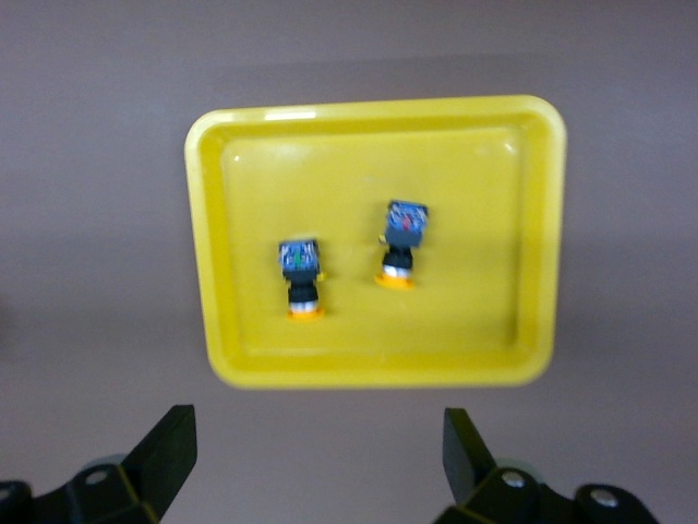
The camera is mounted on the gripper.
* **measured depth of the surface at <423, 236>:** 411mm
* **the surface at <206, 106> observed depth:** 397mm
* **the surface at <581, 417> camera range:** 440mm
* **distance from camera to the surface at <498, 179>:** 397mm
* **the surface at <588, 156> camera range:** 387mm
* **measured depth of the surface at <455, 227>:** 408mm
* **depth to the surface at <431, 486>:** 466mm
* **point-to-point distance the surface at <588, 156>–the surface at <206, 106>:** 359mm
